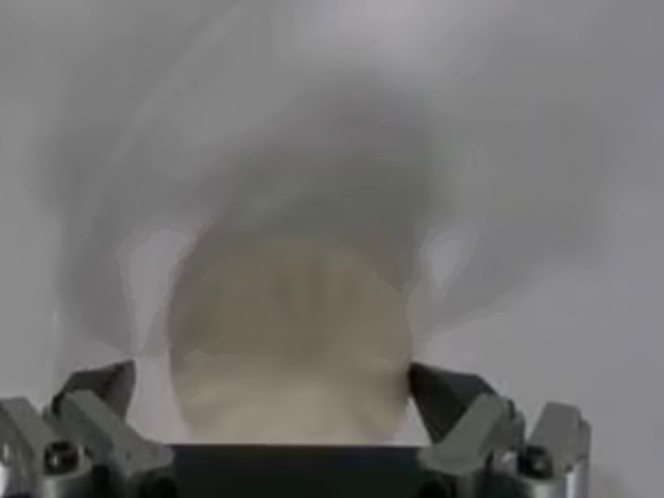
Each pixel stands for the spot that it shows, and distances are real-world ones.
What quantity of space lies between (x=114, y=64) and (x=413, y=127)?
10.7 cm

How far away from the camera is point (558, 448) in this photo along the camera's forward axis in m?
0.161

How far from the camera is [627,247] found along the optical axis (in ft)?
0.877

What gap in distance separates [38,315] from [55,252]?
0.023m

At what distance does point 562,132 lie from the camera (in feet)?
0.847

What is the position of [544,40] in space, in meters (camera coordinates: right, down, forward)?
(0.072, -0.071, 0.251)

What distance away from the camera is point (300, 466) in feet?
0.523

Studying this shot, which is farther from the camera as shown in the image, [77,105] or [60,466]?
[77,105]

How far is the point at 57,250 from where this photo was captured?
0.242 m

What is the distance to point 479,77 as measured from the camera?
0.824 ft

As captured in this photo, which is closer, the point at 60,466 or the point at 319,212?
the point at 60,466

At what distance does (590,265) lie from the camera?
266 millimetres

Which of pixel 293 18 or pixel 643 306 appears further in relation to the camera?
pixel 643 306

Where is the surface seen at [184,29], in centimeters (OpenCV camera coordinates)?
(-5.3, -7.8, 24.6)

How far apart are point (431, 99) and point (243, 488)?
15.2cm

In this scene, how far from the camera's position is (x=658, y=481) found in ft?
0.899

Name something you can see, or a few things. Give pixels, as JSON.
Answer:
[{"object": "bun", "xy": [291, 333]}]

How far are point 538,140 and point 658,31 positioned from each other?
0.053 meters
